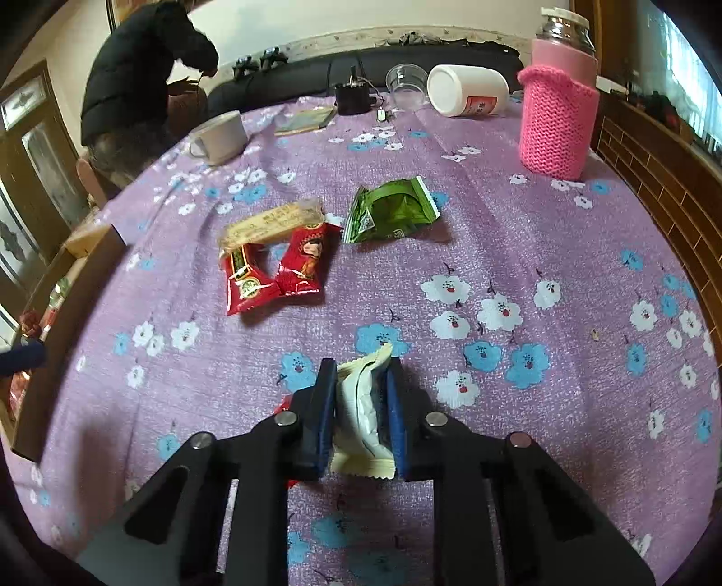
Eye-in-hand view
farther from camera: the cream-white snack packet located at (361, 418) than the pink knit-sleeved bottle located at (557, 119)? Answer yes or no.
no

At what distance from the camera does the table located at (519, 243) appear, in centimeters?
The table located at (519, 243) sits about 16.1 centimeters away.

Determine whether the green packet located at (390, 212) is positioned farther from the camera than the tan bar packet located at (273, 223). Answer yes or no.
no

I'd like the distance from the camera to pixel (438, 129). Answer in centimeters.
I'd estimate 29.6 centimeters.

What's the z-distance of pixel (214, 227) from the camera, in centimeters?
I'd say 22.6 centimeters.

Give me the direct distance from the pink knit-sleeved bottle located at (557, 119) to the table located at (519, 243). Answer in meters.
My estimate is 0.140 meters.

